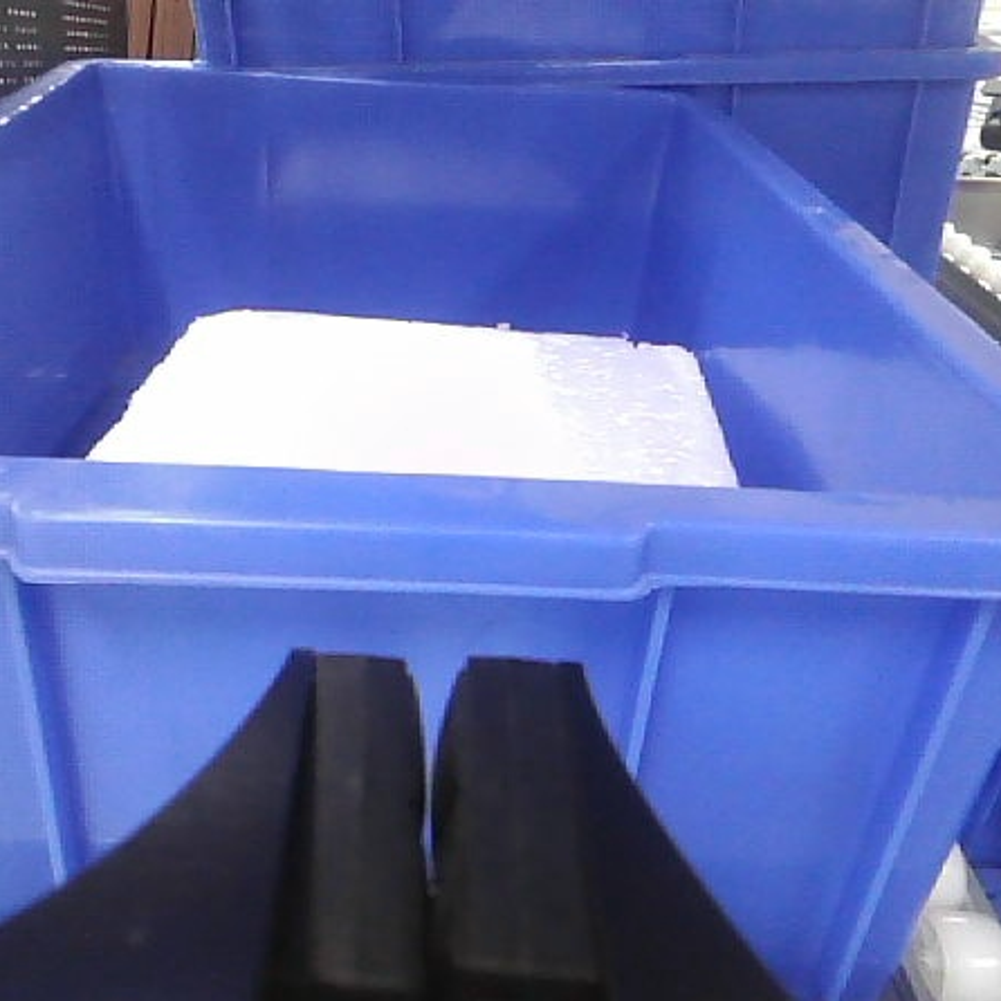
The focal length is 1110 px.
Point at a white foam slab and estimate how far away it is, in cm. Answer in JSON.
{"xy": [427, 393], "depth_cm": 49.2}
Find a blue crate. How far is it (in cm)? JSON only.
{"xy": [384, 542], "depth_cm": 20.8}
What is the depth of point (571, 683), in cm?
10.7
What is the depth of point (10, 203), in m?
0.475
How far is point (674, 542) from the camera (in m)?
0.213
